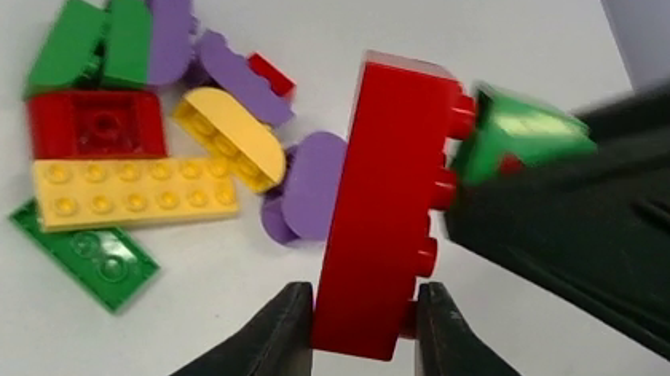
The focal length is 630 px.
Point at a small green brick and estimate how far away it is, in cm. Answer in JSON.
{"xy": [128, 35], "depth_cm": 29.6}
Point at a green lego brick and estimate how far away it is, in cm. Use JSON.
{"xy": [104, 258], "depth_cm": 29.6}
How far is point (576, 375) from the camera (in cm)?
47.6
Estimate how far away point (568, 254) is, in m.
0.121
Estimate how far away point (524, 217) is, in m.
0.119
